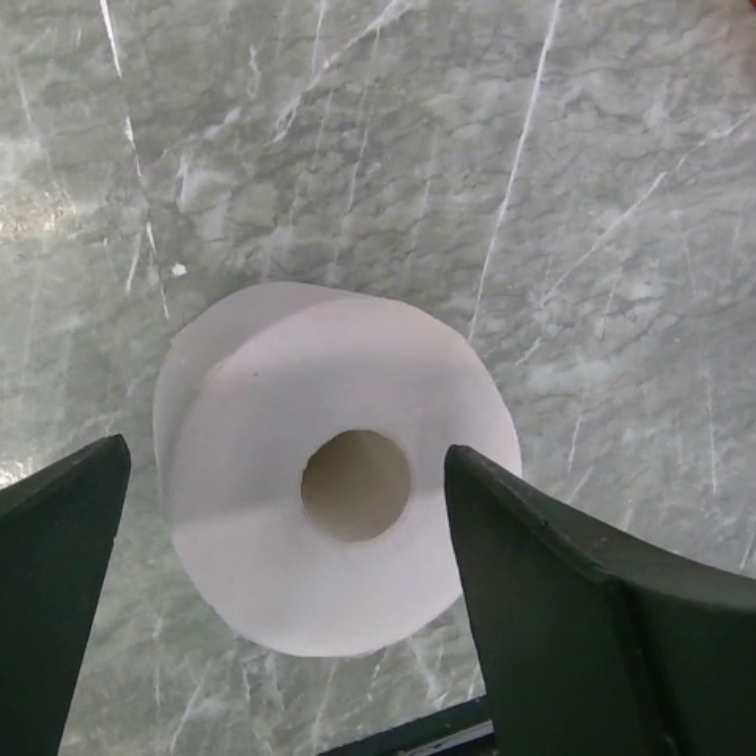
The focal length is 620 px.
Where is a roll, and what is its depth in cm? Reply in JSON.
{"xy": [312, 405], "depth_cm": 17.2}
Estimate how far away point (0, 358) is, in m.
0.242
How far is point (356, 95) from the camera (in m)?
0.261
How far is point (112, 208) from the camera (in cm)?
24.3
